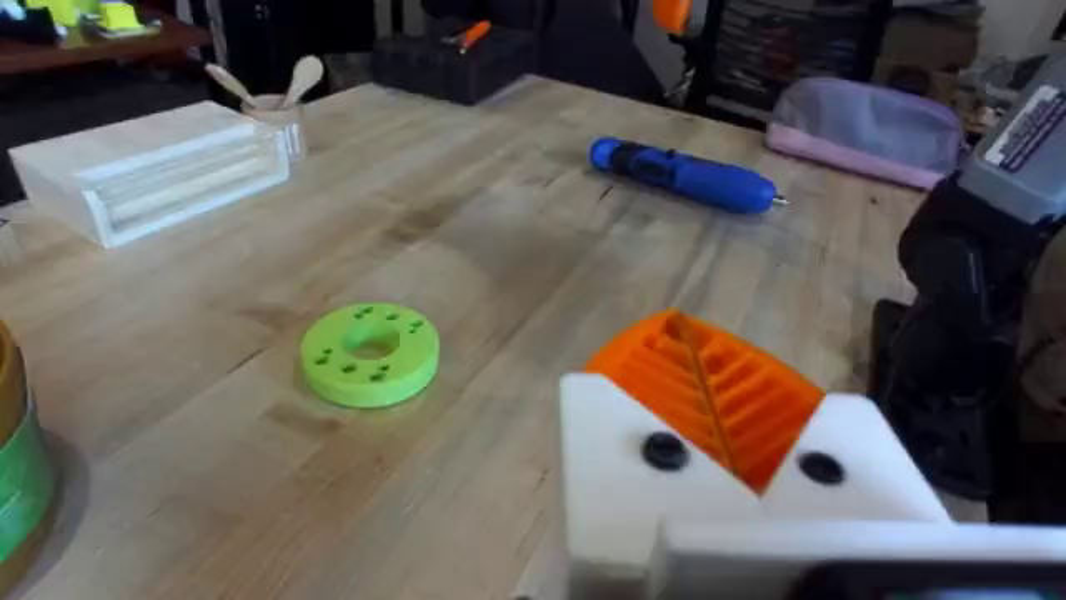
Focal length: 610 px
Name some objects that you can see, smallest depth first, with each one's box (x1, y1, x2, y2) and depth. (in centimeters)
- lime green ring: [300, 303, 440, 408]; 40.3 cm
- white box: [10, 102, 290, 248]; 50.1 cm
- small wooden spoon: [205, 63, 255, 107]; 58.0 cm
- small beige cup: [242, 95, 308, 165]; 61.9 cm
- small wooden spoon: [280, 55, 325, 110]; 62.2 cm
- blue electric screwdriver: [590, 138, 786, 213]; 63.5 cm
- black box: [370, 23, 536, 105]; 83.6 cm

